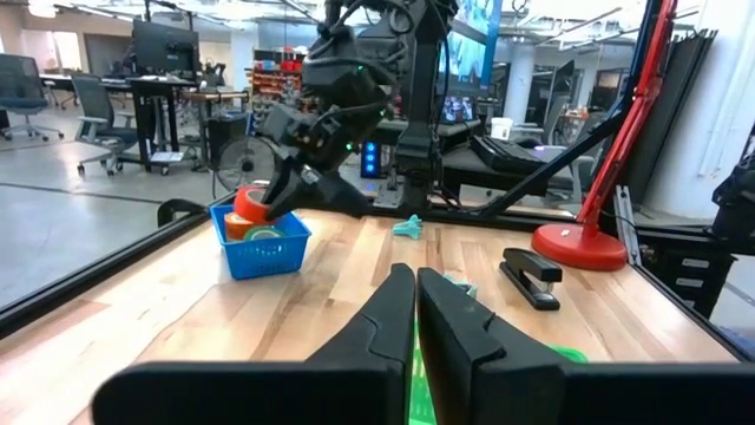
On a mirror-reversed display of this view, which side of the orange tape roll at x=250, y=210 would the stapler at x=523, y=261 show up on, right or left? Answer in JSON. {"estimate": "left"}
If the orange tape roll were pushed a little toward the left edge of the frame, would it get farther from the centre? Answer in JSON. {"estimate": "yes"}
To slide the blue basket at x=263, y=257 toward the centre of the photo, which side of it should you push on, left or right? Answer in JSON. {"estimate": "left"}
